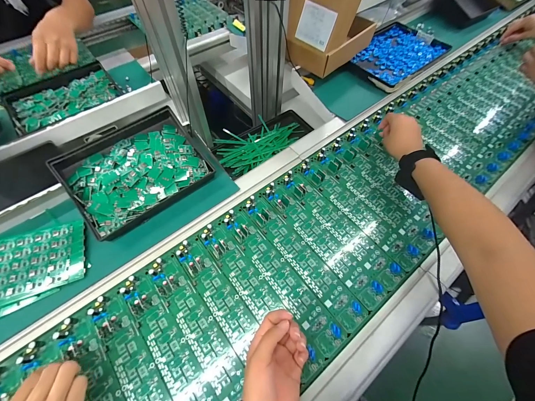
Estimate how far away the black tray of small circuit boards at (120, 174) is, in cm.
43.7
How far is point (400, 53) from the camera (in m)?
0.667
